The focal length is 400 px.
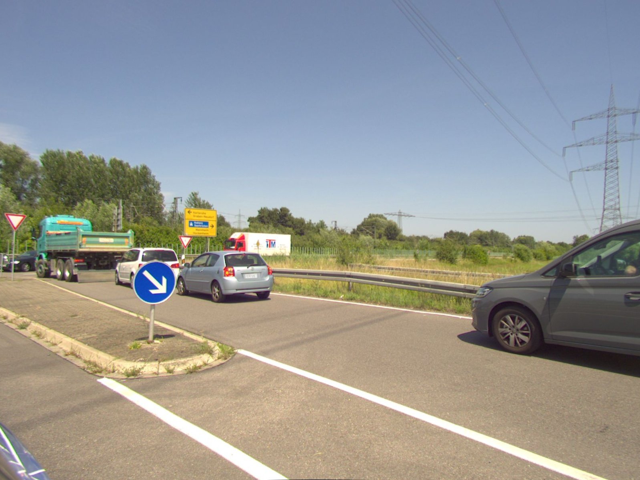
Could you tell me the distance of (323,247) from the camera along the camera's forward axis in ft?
249

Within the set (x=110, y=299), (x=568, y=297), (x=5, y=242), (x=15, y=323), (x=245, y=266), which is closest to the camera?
(x=568, y=297)

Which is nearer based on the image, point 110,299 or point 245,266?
point 245,266

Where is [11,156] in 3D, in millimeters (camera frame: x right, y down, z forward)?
(-53002, -13950, 68700)

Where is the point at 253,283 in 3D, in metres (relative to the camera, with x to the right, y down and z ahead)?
(-1.85, 1.16, 11.09)

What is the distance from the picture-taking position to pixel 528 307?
527 cm

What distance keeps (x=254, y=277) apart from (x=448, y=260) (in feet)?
148

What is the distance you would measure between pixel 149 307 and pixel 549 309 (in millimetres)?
9302

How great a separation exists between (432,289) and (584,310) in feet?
17.2

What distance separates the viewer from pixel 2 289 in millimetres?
15094

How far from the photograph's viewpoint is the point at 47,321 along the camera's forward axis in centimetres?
795

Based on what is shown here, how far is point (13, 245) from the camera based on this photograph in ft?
122

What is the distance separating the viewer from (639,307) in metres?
4.31

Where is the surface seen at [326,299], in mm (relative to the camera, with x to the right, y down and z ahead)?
(195, 1746, 12054)

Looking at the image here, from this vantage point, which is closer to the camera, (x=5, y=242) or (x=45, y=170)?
(x=5, y=242)

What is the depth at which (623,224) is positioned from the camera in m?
4.57

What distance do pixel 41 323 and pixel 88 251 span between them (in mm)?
12596

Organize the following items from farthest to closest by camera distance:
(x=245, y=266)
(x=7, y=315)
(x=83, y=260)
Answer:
(x=83, y=260), (x=245, y=266), (x=7, y=315)

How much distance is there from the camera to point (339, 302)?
11262 mm

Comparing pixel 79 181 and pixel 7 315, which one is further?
pixel 79 181

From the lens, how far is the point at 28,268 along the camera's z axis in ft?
89.9

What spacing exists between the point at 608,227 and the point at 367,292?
787 centimetres

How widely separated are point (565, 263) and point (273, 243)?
4585cm
